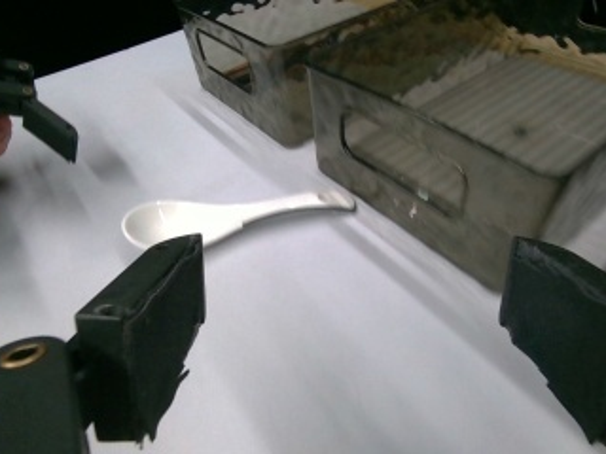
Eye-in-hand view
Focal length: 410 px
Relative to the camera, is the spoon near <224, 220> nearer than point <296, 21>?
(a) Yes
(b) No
(a) Yes
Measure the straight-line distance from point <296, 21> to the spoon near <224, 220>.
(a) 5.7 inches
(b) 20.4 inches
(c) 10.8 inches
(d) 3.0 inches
(c) 10.8 inches
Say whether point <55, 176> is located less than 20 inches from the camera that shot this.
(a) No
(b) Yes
(b) Yes
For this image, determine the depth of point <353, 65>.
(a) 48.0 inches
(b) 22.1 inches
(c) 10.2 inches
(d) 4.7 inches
(c) 10.2 inches
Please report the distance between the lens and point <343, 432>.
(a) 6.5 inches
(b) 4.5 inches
(a) 6.5 inches
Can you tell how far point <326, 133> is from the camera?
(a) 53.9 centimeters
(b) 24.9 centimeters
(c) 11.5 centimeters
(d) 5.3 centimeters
(b) 24.9 centimeters
